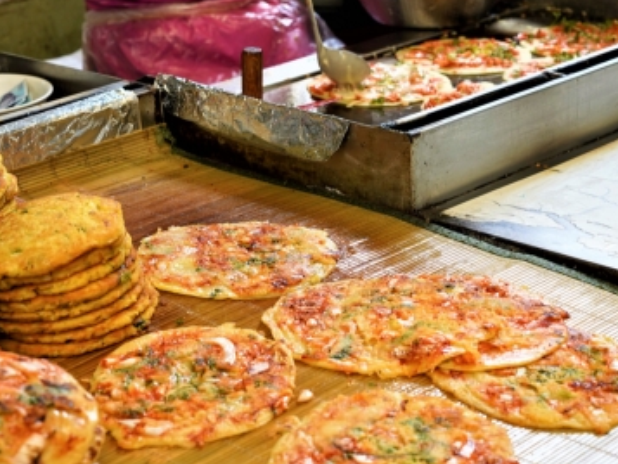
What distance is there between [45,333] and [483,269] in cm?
100

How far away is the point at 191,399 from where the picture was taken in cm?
223

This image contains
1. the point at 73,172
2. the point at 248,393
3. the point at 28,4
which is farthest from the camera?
the point at 28,4

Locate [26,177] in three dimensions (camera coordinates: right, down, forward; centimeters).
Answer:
(-78, -15, 326)

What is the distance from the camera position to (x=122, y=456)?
6.93 ft

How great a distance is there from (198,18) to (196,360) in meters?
2.34

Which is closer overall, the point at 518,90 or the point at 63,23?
the point at 518,90

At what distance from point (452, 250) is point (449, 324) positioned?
1.42ft

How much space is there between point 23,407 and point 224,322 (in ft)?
2.42

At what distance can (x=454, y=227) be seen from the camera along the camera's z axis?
291 cm

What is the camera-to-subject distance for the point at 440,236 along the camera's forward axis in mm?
2881

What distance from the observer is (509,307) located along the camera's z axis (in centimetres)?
246

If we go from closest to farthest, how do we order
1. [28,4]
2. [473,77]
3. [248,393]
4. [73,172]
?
[248,393] → [73,172] → [473,77] → [28,4]

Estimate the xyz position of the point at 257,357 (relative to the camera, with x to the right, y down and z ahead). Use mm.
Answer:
(-105, 256, 2361)

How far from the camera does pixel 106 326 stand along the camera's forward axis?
2.45 metres

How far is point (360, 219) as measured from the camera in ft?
9.90

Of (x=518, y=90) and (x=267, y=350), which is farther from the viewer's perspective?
(x=518, y=90)

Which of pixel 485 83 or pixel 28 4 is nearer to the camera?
pixel 485 83

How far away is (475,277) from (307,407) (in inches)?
23.5

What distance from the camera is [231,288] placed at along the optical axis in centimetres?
267

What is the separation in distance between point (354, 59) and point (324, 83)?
0.51 feet

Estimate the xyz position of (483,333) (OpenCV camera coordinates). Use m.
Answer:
(0.36, 0.21, 2.37)

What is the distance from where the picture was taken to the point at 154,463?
2.09 m
